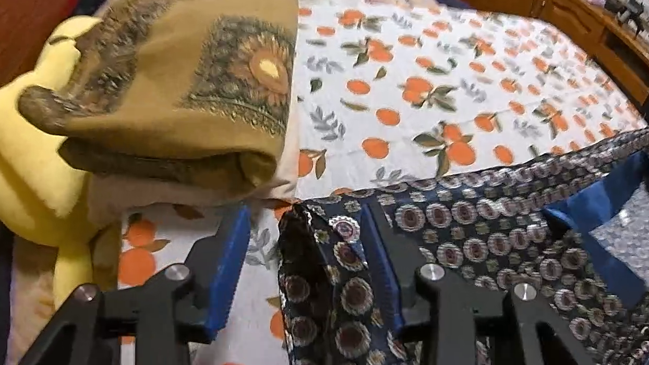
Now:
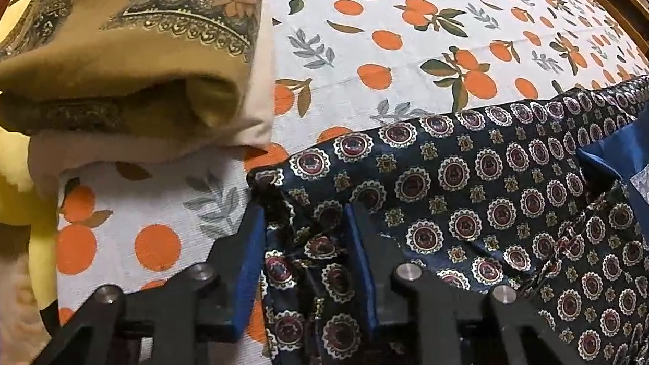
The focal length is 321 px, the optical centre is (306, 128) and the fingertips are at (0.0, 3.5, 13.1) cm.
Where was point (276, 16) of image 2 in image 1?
[300, 94]
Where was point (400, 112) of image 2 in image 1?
[393, 177]
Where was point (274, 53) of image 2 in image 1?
[298, 127]
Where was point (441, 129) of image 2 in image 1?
[425, 186]
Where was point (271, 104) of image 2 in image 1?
[295, 169]
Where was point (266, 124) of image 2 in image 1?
[292, 184]
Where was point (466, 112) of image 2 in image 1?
[445, 177]
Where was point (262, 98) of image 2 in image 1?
[290, 164]
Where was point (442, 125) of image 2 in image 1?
[426, 184]
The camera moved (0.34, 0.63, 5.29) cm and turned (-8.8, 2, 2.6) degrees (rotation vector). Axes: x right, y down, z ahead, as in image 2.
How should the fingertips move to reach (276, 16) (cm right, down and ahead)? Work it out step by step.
In image 1: (300, 94)
Lens distortion: too large to triangulate
Depth by eye ≈ 20.2 cm
Right of the camera ≈ -2.0 cm
Down from the camera ≈ -7.4 cm
Offset = (right, down, depth) - fingertips = (-2.0, -7.4, 20.2) - (0.0, 3.5, 13.1) = (-2.0, -10.9, 7.1) cm
Would the fingertips close on that exact spot? no
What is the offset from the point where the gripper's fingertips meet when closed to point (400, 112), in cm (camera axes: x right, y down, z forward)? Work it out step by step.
In image 1: (393, 177)
Lens distortion: too large to triangulate
Depth by eye ≈ 16.5 cm
Right of the camera ≈ 5.0 cm
Down from the camera ≈ -0.9 cm
Offset = (right, down, depth) - fingertips = (5.0, -0.9, 16.5) - (0.0, 3.5, 13.1) = (5.0, -4.4, 3.4) cm
Would the fingertips close on that exact spot? no
